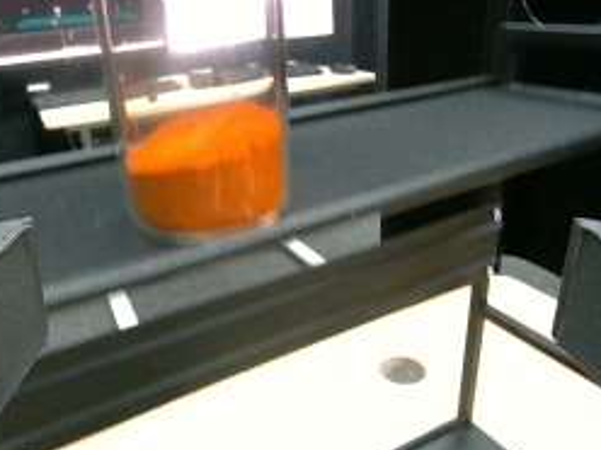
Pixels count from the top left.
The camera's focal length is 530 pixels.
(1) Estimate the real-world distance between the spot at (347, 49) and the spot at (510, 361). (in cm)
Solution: ~204.9 cm.
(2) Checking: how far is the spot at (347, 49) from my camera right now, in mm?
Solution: ~2338 mm.
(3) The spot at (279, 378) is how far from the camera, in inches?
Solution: ~18.8 in.
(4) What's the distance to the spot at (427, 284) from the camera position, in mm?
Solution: ~324 mm.
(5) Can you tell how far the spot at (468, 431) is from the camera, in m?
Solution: ~0.424 m.
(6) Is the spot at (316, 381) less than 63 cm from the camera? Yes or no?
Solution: Yes.
